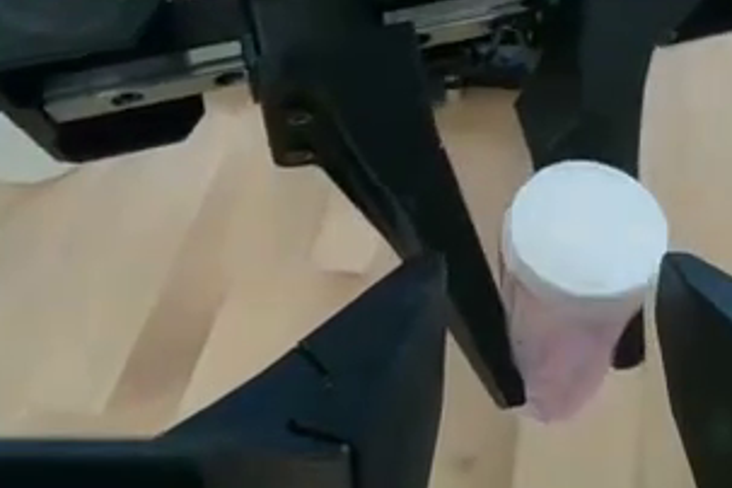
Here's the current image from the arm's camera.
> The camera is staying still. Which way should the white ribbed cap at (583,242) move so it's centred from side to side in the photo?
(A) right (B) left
B
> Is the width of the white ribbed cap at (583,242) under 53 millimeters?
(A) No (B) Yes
B
